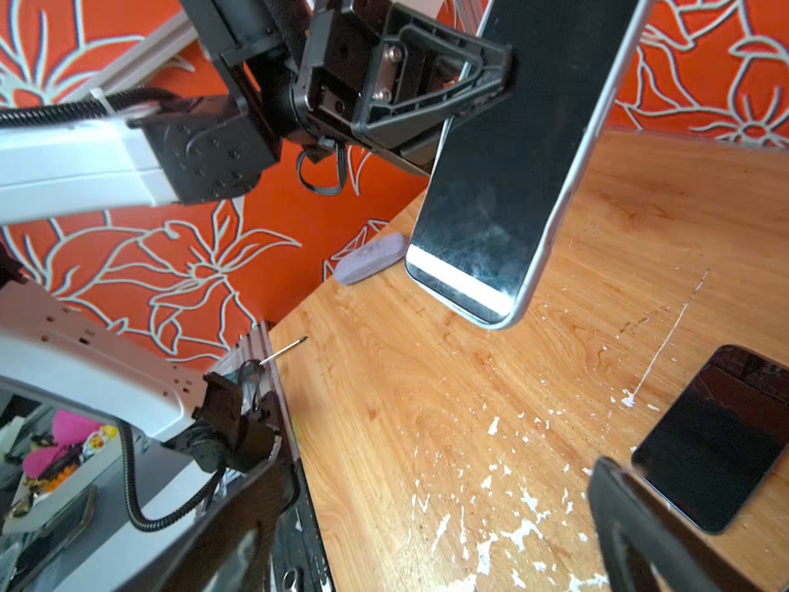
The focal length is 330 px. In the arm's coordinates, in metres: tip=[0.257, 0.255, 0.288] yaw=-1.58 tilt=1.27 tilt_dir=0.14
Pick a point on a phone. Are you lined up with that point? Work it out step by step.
Phone: at (512, 179)
Spot straight below the gripper: (575, 575)
Offset right in the image ≈ 0.045 m (measured in the arm's xy plane; from this camera angle, the point appears left of the landing spot)
Offset up in the image ≈ 0.106 m
Image right, in the arm's axes = (cos(yaw), sin(yaw)) = (cos(-1.58), sin(-1.58)) = (-0.009, -1.000)
Image up, in the arm's axes = (-sin(yaw), cos(yaw)) = (1.000, -0.009)
Move = offset right · image right + offset up · image up = 0.045 · (-0.009, -1.000) + 0.106 · (1.000, -0.009) = (0.106, -0.046) m
Target = tip + move = (0.257, 0.255) + (0.106, -0.046) = (0.363, 0.209) m
Distance to move = √(0.106² + (-0.046)²) = 0.116 m
Lined up (within 0.02 m)? 0.116 ≥ 0.02, so no
